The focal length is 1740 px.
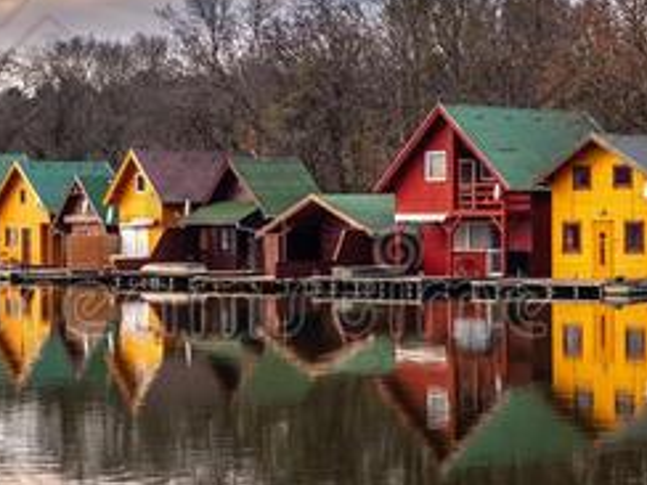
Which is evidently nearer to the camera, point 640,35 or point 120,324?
point 120,324

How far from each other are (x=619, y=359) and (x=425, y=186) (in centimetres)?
3196

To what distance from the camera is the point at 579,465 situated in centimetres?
2193

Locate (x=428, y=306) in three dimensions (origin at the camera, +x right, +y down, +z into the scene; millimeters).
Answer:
(3413, 2081, 56870)

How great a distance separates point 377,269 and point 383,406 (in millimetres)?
39288

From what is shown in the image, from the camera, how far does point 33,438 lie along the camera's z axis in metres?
25.4

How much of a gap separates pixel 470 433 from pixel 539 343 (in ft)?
51.7

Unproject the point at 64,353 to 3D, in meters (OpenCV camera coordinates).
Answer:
(-5.97, 2.57, 39.90)

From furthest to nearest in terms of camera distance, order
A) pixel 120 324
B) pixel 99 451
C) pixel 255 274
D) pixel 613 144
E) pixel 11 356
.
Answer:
1. pixel 255 274
2. pixel 613 144
3. pixel 120 324
4. pixel 11 356
5. pixel 99 451

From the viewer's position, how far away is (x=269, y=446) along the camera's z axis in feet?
79.6

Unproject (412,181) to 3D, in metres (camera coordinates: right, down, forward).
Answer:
(3.47, -2.38, 68.22)

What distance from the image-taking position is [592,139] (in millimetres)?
62588

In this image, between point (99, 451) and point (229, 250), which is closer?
point (99, 451)

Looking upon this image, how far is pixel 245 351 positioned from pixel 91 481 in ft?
61.6

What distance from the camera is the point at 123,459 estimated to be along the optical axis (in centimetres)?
2324

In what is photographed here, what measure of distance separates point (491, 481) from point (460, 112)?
46292mm

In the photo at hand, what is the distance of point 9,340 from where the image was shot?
44.2 metres

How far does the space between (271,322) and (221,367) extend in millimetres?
14617

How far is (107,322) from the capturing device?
51.8 metres

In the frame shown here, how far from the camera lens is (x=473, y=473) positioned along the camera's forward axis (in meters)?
21.6

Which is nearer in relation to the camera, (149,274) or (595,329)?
(595,329)

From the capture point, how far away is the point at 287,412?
92.1ft

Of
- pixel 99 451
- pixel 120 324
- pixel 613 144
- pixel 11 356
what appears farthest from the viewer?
pixel 613 144
